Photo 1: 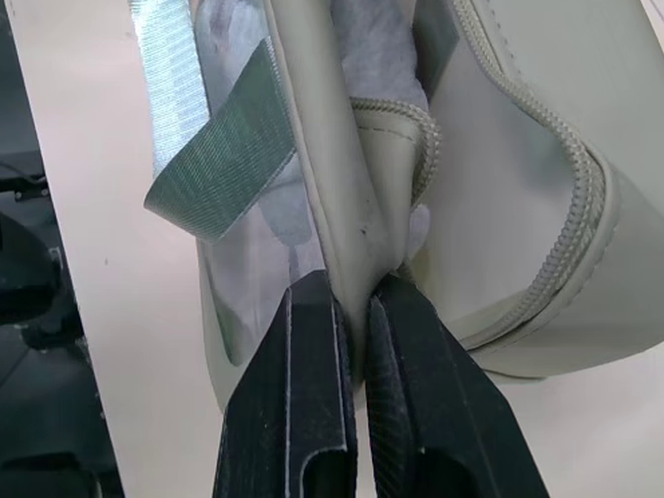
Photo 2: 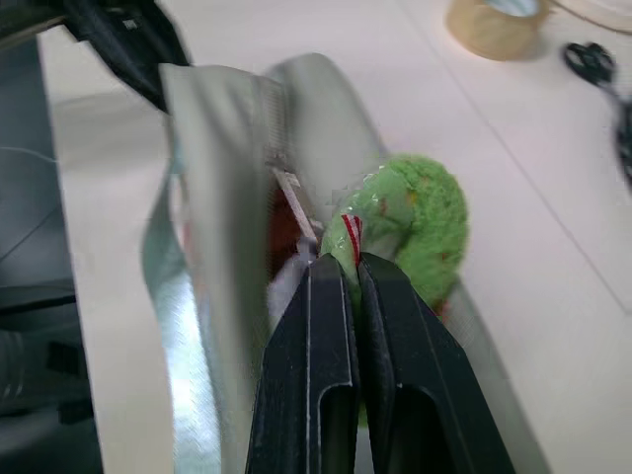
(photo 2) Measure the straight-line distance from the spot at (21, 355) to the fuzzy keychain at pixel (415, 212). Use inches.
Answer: I'd say 19.3 in.
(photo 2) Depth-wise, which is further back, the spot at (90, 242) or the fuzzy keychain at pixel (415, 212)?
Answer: The spot at (90, 242), I'd say.
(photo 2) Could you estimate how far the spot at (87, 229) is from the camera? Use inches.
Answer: Somewhere near 11.2 in.
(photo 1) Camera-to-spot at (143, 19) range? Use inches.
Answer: 7.1 in, roughly.
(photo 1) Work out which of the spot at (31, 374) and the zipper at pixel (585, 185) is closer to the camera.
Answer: That would be the zipper at pixel (585, 185).
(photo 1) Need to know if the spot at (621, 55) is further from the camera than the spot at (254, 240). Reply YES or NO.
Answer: NO
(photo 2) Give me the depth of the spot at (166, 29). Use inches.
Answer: The depth is 6.8 in.
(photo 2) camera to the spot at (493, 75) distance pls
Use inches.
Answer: About 17.2 in from the camera.
